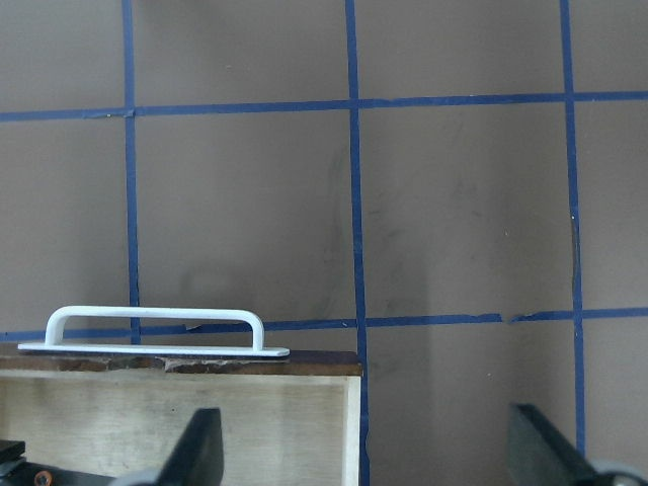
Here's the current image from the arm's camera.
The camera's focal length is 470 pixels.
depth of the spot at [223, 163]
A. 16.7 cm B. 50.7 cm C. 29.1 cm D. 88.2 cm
B. 50.7 cm
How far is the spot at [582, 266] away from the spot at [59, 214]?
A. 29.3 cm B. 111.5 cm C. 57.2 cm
C. 57.2 cm
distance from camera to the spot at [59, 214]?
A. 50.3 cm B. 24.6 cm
A. 50.3 cm
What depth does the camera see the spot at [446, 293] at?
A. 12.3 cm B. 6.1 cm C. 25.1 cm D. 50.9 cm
D. 50.9 cm
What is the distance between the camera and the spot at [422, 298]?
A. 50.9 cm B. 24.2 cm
A. 50.9 cm
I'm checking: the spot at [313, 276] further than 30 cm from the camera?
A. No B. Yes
B. Yes
